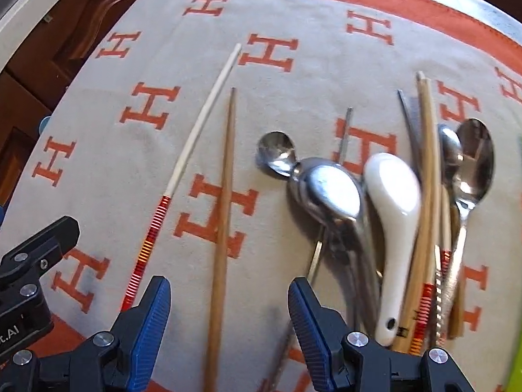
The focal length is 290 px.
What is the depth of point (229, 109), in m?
0.204
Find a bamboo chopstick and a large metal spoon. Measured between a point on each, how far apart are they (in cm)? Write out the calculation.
Bamboo chopstick: pixel (227, 182), depth ≈ 18.7 cm
Large metal spoon: pixel (275, 150), depth ≈ 17.8 cm
Gap across the image ≈ 3.7 cm
Depth gap = 18.7 - 17.8 = 0.9 cm
Distance = sqrt(gap across the image^2 + depth gap^2) = sqrt(3.7^2 + 0.9^2) = 3.8 cm
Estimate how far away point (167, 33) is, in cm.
25.0
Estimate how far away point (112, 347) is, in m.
0.073
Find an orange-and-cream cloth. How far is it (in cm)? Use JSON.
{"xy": [330, 43], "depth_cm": 20.7}
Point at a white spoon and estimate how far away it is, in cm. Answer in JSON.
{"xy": [392, 183], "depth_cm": 14.9}
